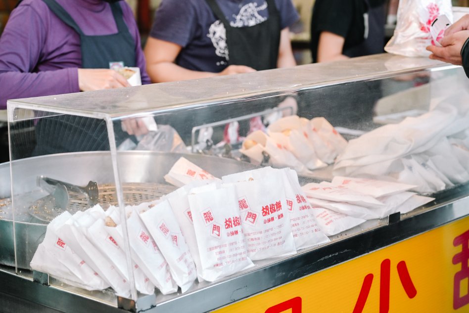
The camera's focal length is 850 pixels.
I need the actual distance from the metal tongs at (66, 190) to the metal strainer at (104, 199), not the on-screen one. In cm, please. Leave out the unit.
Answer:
10.6
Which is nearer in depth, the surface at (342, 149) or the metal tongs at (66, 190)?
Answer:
metal tongs at (66, 190)
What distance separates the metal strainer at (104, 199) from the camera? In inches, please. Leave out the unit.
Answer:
75.3
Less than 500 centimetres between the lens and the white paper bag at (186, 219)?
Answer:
yes
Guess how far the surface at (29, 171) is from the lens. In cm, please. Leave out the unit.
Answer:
196.2
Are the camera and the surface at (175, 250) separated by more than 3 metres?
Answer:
no
